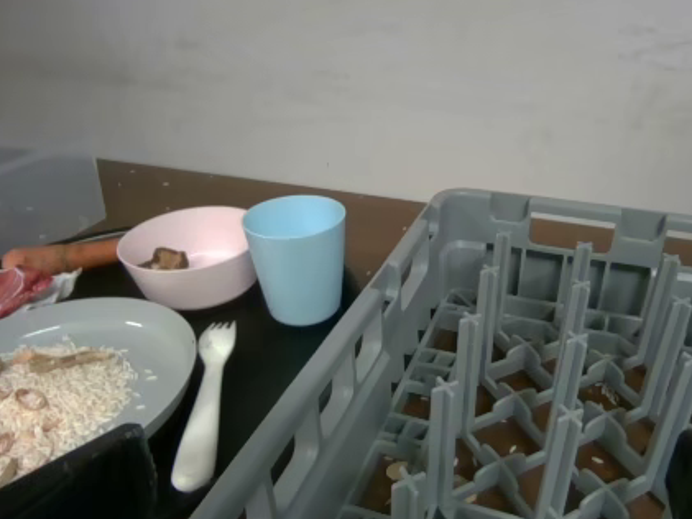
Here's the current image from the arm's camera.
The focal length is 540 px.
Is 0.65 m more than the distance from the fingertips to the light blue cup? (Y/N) Y.
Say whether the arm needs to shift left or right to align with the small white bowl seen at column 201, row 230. left
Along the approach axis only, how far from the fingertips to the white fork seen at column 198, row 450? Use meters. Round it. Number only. 0.16
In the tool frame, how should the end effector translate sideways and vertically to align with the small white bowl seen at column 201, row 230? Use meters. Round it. left by 0.19, down by 0.11
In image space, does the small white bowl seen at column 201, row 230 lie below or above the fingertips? Above.
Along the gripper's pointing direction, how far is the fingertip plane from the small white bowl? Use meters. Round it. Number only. 0.39
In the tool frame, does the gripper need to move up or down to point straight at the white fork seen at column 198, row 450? down
